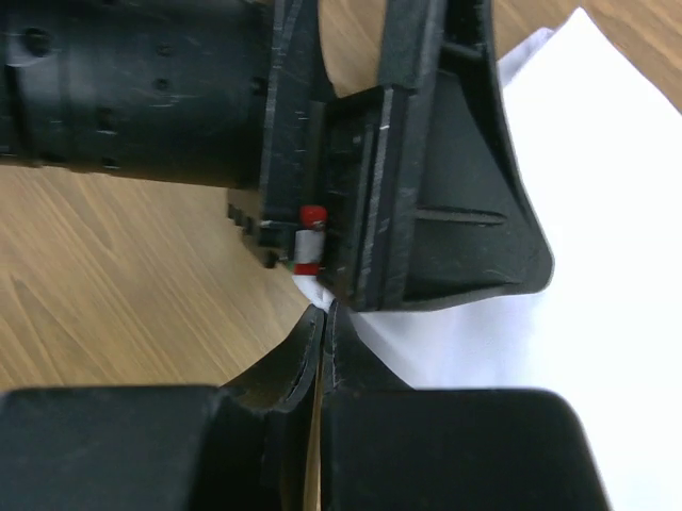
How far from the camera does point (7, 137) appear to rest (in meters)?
0.098

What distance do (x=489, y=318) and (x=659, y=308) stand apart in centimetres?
7.8

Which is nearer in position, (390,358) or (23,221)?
(390,358)

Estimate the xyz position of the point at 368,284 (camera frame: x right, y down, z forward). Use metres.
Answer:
(0.005, 0.006, 0.092)

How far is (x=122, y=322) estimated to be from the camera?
259 millimetres

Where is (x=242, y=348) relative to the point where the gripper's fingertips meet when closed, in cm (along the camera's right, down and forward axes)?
(-5.3, 3.2, 9.3)

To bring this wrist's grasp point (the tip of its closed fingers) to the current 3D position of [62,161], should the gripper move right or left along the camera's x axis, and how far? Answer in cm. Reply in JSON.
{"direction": "left", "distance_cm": 6.6}

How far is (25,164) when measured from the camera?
4.22 inches

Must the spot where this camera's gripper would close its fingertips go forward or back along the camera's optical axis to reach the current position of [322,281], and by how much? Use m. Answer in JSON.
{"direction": "back", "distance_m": 0.031}

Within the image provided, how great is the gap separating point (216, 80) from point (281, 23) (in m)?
0.021

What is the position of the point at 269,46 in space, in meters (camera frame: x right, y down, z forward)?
(-0.019, -0.055, 0.107)

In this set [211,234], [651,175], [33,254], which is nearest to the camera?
[651,175]

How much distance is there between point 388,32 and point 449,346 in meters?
0.155

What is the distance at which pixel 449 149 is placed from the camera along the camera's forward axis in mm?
109

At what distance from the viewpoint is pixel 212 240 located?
0.809ft

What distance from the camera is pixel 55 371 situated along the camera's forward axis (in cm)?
26.9

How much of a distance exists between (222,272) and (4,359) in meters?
0.170

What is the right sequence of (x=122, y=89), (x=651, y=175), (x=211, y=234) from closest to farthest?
(x=122, y=89) → (x=651, y=175) → (x=211, y=234)

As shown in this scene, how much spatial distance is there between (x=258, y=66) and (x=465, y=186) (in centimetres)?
6.3

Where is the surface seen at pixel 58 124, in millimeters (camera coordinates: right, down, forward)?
(-67, -31, 97)

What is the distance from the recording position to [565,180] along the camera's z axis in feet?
0.667

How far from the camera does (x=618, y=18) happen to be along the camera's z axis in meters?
0.203

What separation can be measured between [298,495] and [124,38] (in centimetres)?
10.3

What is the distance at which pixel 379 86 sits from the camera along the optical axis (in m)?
0.086

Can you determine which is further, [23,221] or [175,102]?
[23,221]

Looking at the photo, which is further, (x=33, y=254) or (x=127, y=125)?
(x=33, y=254)

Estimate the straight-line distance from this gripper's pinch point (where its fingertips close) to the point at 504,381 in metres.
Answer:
0.113
